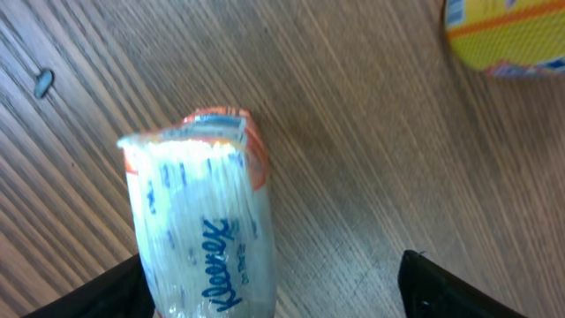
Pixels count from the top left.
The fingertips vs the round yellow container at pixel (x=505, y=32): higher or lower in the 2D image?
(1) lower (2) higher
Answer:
1
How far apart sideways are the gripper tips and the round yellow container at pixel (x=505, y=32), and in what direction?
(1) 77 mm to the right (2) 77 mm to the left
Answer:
1
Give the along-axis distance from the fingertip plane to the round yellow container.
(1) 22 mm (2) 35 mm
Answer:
2
